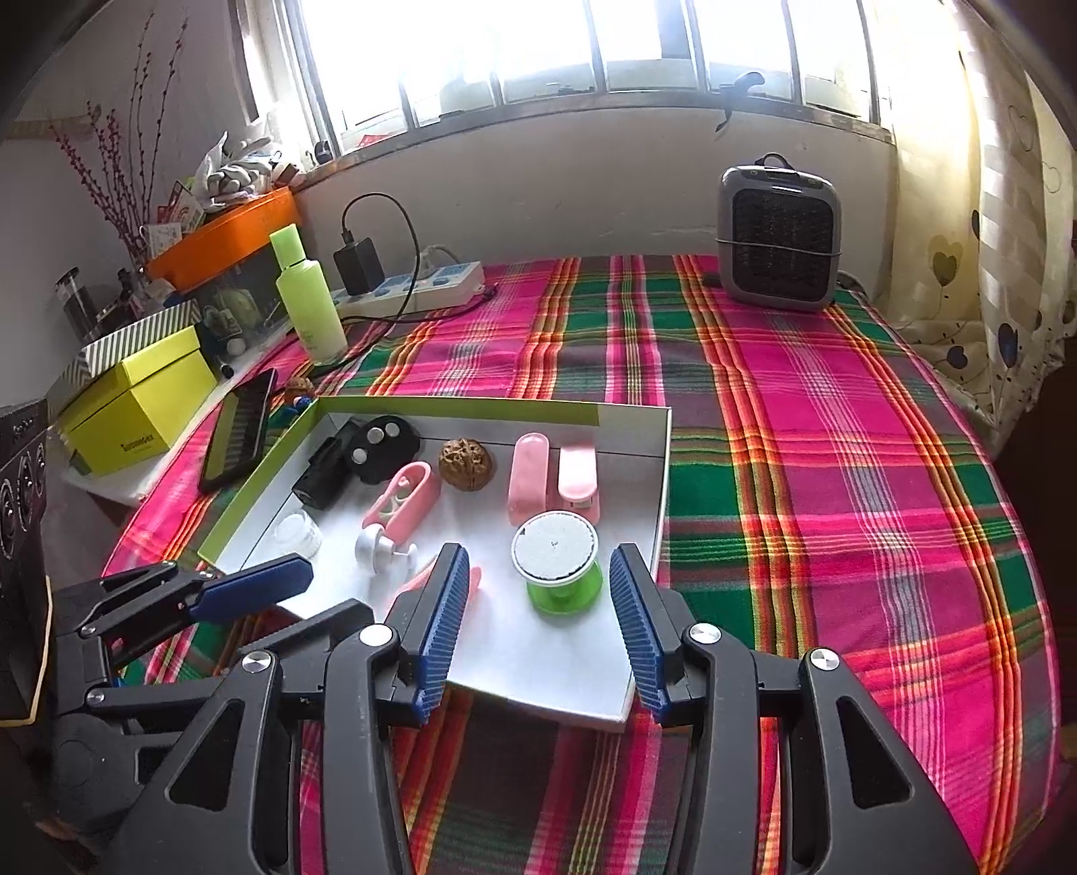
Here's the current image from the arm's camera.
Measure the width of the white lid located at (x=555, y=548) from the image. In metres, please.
0.033
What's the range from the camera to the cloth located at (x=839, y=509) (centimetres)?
17.3
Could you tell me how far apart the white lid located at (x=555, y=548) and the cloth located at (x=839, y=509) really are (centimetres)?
15.3
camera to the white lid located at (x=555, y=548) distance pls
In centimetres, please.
15.6
